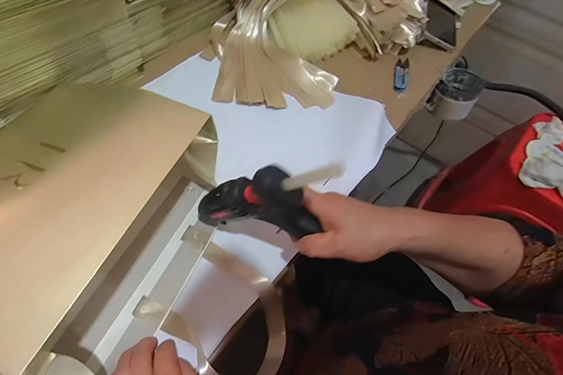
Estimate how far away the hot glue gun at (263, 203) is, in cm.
31.8
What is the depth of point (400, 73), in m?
0.606
